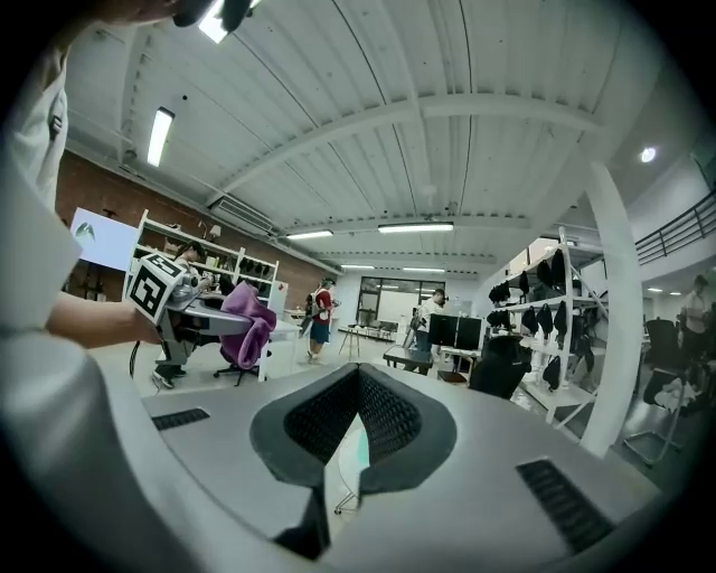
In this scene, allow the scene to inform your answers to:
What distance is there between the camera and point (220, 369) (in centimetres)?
165.2

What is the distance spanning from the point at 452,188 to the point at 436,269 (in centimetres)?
289.5

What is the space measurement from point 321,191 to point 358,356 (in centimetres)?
360.0

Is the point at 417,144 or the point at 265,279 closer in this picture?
the point at 417,144

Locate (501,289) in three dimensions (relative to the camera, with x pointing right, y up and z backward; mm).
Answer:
(2089, -125, -2078)

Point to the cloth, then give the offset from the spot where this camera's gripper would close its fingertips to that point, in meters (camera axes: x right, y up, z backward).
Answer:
(262, 339), offset (-0.145, -0.039, -0.130)

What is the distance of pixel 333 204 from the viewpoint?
9.416 feet

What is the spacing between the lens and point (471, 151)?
1313 millimetres

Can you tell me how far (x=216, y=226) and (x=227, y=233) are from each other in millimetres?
853

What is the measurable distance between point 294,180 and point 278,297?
2.98 m

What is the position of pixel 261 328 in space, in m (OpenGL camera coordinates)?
(-0.150, -0.072, -0.233)

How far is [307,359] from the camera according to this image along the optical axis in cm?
306.5

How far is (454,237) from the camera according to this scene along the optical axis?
3.24m

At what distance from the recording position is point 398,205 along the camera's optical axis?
258.7cm

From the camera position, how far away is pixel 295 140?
148.6 centimetres

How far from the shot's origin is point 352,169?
197.0 centimetres

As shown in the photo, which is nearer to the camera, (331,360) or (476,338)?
(476,338)

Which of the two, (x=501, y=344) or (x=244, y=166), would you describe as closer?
(x=501, y=344)
